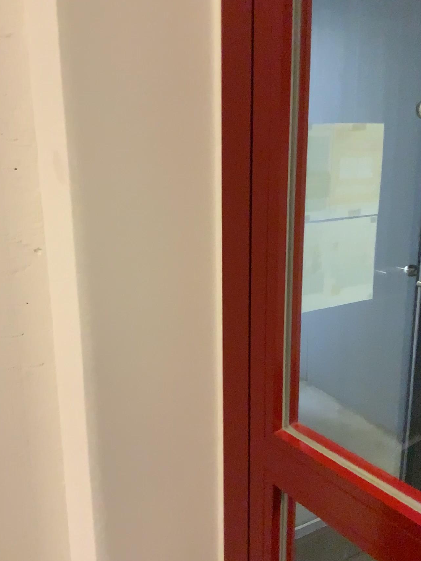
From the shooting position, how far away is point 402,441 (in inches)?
82.2

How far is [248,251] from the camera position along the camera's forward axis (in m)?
0.81

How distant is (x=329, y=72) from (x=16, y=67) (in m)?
2.53

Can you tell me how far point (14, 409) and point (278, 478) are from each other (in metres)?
0.43

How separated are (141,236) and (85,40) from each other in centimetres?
28

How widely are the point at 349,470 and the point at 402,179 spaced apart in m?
0.90

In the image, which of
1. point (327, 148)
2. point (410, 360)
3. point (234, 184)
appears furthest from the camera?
point (410, 360)

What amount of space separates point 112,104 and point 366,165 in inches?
47.8

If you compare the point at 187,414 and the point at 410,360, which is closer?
the point at 187,414

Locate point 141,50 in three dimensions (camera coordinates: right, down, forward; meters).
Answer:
(-0.10, -0.32, 0.72)

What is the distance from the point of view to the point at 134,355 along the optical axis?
2.67 ft

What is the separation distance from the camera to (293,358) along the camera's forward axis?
850 millimetres

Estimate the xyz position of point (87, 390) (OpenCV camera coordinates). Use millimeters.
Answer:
(-182, 163, 776)

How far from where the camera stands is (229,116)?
0.79m

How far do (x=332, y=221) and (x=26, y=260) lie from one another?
1153 mm

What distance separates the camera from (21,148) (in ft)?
2.42

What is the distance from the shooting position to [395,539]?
660mm

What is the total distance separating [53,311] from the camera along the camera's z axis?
0.82m

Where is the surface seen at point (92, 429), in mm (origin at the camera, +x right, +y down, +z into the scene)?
(-178, 225, 792)

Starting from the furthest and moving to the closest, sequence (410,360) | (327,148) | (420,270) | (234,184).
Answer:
(410,360) → (327,148) → (420,270) → (234,184)

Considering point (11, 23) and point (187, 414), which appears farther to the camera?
point (187, 414)

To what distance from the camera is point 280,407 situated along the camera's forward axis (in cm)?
85

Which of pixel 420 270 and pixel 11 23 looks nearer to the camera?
pixel 11 23
